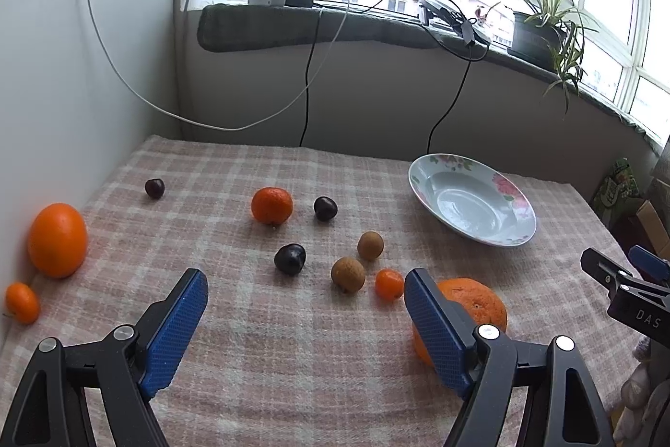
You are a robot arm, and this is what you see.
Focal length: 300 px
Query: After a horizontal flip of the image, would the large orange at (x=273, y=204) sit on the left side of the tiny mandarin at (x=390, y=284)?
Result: no
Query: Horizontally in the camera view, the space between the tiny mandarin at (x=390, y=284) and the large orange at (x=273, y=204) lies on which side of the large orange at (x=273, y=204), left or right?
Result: right
